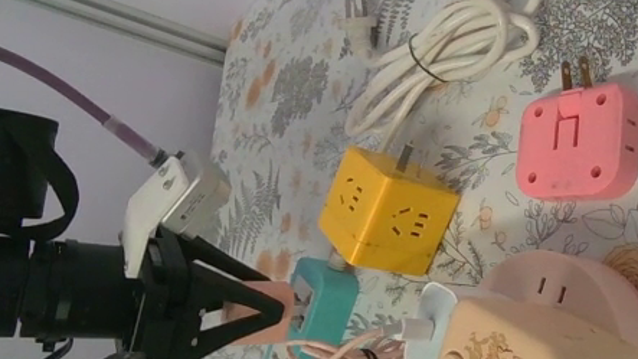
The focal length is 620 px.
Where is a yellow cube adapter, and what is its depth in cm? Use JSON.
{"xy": [391, 206], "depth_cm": 36.5}
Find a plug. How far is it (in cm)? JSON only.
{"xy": [582, 124], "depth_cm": 30.5}
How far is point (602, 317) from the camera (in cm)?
25.5
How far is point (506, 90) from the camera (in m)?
0.382
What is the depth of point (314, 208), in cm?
54.7
